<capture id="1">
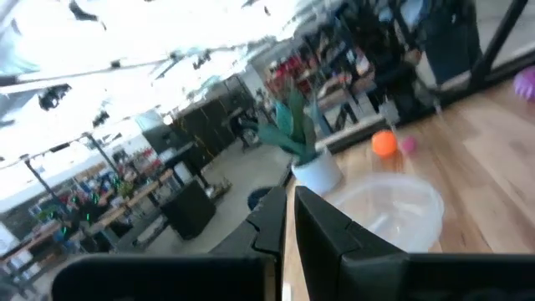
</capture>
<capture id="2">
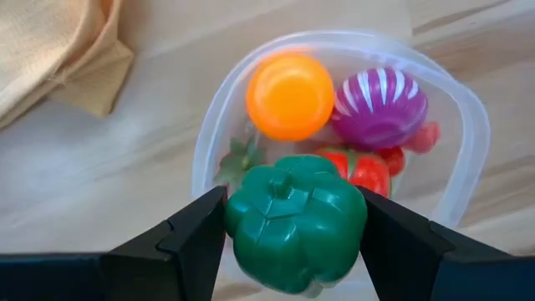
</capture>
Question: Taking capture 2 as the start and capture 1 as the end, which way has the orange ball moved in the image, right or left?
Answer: right

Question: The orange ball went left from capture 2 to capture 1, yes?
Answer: no

